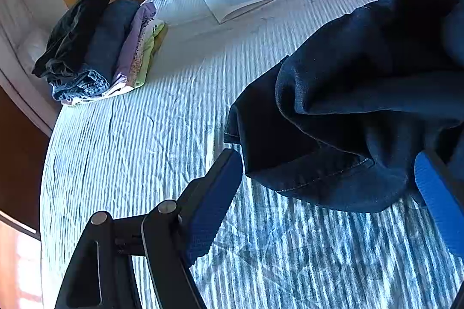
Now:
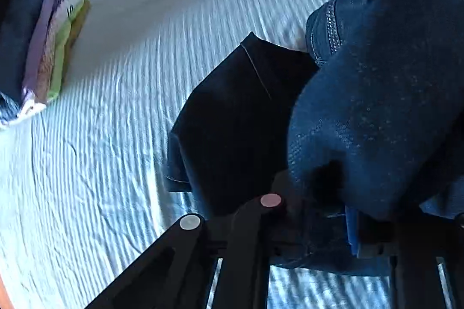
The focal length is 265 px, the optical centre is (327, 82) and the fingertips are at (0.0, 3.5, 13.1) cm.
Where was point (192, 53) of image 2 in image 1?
[248, 67]
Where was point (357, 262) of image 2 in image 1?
[332, 196]
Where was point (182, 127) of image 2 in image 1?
[240, 101]
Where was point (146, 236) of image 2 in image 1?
[198, 174]
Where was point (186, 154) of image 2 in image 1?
[240, 117]
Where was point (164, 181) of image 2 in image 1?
[220, 139]
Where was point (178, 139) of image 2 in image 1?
[236, 108]
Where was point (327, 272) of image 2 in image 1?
[313, 205]
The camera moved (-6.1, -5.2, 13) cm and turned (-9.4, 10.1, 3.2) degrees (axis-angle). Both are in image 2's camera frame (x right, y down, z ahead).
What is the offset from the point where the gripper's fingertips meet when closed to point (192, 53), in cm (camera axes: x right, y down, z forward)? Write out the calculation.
Match in image 1: (248, 67)
Lens distortion: too large to triangulate
Depth by eye ≈ 26.8 cm
Right of the camera ≈ -15.1 cm
Down from the camera ≈ -3.3 cm
From the fingertips = (right, down, depth) - fingertips = (-15.1, -3.3, 26.8) - (0.0, 3.5, 13.1) = (-15.1, -6.8, 13.7) cm
Would the fingertips close on that exact spot? no
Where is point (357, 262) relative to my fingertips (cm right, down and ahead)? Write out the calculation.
Match in image 1: (332, 196)
Lens distortion: too large to triangulate
Depth by eye ≈ 16.1 cm
Right of the camera ≈ 2.2 cm
Down from the camera ≈ 13.2 cm
From the fingertips = (right, down, depth) - fingertips = (2.2, 13.2, 16.1) - (0.0, 3.5, 13.1) = (2.2, 9.7, 3.0) cm
Would the fingertips close on that exact spot? no
